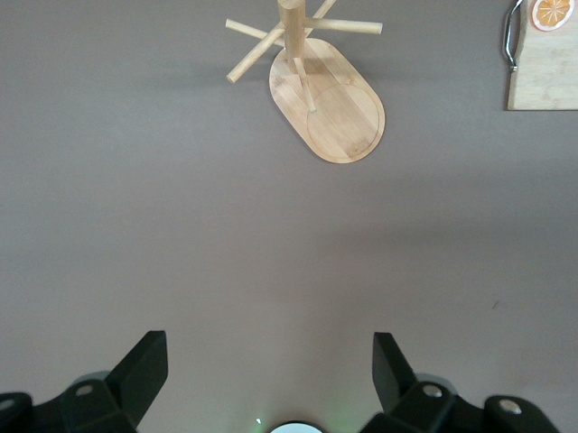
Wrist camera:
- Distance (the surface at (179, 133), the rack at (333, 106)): 0.267 meters
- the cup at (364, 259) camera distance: not visible
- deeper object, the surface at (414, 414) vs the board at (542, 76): the board at (542, 76)
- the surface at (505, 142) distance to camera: 0.590 meters
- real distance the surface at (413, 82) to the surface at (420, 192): 0.184 meters
